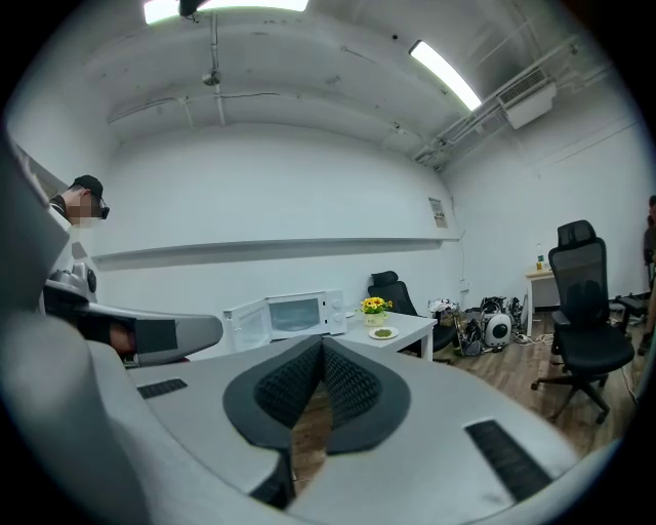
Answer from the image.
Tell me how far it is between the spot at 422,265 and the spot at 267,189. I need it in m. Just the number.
2.40
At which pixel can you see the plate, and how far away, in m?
381,333, 0.74 m
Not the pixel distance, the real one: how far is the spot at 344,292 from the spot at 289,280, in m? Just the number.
0.63
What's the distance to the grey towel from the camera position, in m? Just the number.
Not in view.
